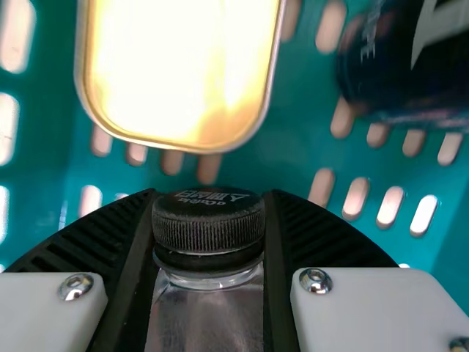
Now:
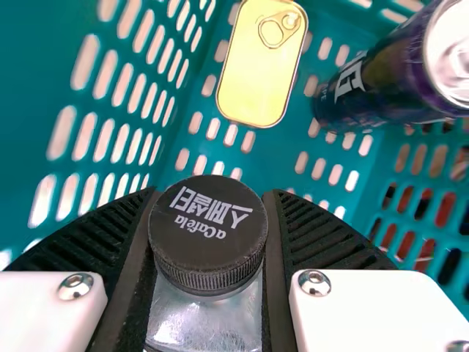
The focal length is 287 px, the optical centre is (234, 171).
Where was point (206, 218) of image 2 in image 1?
moved
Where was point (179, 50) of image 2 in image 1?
out of view
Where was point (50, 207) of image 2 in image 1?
out of view
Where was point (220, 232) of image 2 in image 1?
moved
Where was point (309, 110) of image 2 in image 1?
[331, 81]
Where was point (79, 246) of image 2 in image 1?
on the gripper
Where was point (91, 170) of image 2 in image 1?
out of view
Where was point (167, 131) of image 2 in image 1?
[24, 167]
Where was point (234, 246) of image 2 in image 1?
moved
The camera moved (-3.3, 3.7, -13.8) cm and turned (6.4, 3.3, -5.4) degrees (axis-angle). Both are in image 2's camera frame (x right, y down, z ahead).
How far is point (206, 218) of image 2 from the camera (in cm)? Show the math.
In image 1: it moved, so can't triangulate
Estimated depth ≈ 9.7 cm
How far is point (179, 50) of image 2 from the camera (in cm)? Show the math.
In image 1: out of view, so can't triangulate
Estimated depth ≈ 21.8 cm
